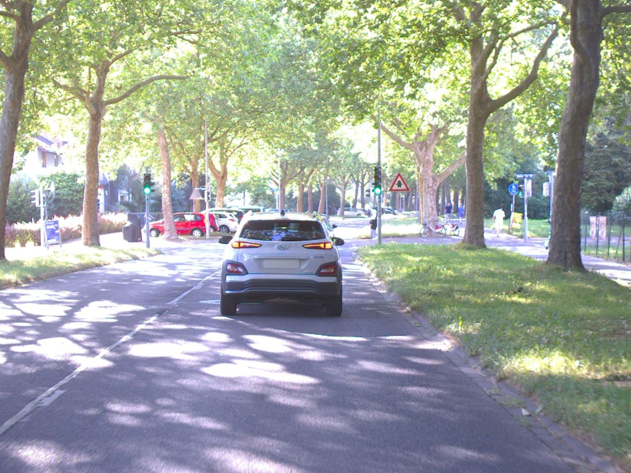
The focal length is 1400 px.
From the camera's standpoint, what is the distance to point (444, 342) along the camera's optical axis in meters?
16.7

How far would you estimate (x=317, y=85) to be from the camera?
230ft

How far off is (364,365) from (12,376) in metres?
3.55

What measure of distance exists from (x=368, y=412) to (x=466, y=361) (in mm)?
3934

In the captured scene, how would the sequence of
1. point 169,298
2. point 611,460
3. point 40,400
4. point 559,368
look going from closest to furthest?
point 611,460, point 40,400, point 559,368, point 169,298

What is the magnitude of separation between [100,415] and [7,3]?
34.5 m

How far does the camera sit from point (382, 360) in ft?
47.8

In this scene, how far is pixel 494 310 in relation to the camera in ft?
62.9

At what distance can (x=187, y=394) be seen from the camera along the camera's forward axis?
11.8 m

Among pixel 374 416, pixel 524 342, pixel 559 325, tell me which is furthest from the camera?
pixel 559 325

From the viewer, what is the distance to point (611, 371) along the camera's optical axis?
12.2m

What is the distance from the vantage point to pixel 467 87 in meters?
49.4

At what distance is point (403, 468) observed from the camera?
8477mm

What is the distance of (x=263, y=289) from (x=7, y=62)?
24557 millimetres

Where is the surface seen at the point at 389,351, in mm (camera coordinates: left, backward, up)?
(-824, -15573, -1270)

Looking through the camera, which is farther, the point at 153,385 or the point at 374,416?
the point at 153,385

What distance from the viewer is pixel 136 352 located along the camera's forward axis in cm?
1516

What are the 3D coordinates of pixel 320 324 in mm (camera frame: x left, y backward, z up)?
(-71, -19207, -1203)

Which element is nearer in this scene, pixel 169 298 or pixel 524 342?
pixel 524 342

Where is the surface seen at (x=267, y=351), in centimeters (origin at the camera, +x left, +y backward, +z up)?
(53, -1549, -127)

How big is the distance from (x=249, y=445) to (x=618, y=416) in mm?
2480

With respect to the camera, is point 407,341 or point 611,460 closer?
point 611,460

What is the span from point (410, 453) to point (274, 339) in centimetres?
795
